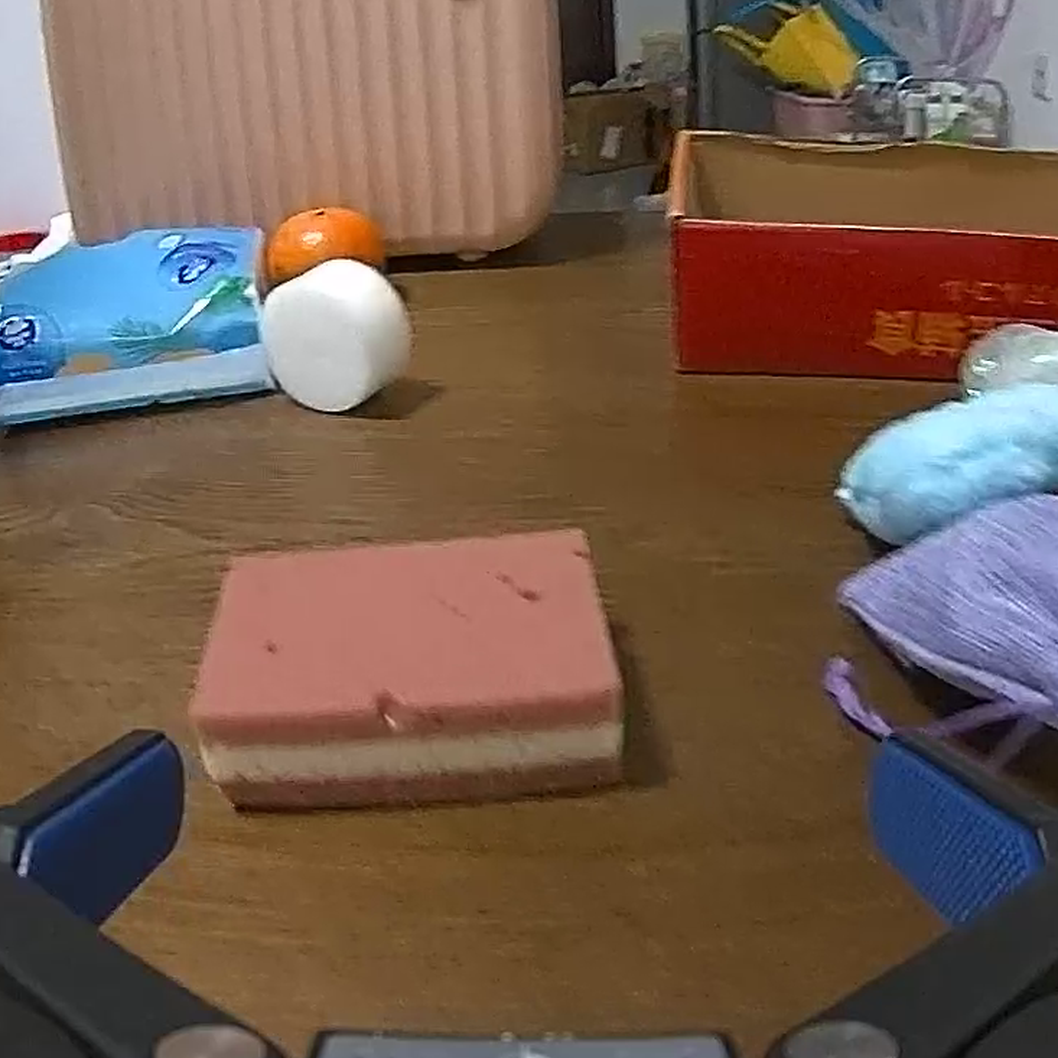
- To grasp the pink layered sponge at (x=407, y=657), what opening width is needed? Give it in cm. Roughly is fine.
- ~10 centimetres
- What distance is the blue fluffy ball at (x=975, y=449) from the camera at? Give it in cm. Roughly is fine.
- ~29 centimetres
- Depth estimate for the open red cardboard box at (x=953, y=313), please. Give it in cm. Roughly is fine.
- ~44 centimetres
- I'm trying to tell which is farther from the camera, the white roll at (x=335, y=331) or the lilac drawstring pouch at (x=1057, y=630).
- the white roll
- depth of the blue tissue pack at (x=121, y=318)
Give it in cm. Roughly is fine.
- ~44 centimetres
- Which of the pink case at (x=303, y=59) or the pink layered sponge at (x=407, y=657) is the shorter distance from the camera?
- the pink layered sponge
